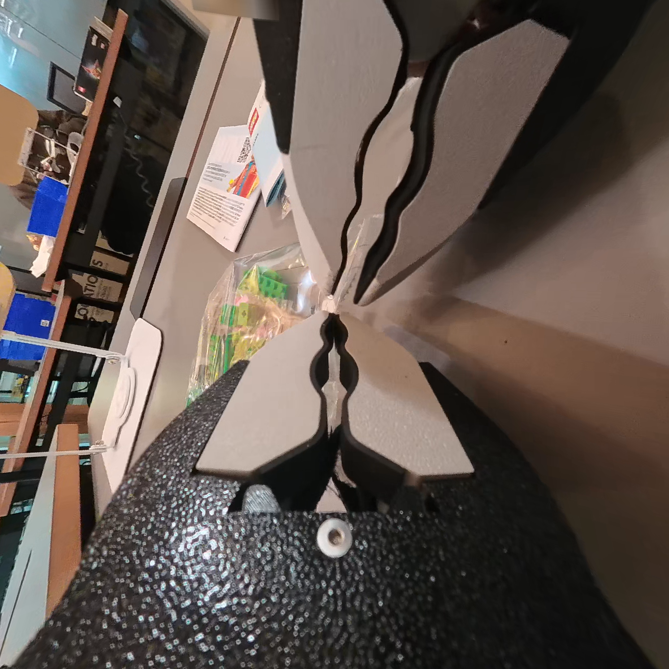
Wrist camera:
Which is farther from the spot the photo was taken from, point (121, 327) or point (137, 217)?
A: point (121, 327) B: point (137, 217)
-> B: point (137, 217)
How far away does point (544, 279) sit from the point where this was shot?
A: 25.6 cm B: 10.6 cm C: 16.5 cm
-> B: 10.6 cm
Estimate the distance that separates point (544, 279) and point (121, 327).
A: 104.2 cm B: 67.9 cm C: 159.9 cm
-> B: 67.9 cm
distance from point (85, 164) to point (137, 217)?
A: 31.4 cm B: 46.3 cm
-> A: 31.4 cm
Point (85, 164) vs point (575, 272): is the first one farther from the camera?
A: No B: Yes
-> B: Yes
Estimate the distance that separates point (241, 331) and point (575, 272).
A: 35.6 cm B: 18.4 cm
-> B: 18.4 cm
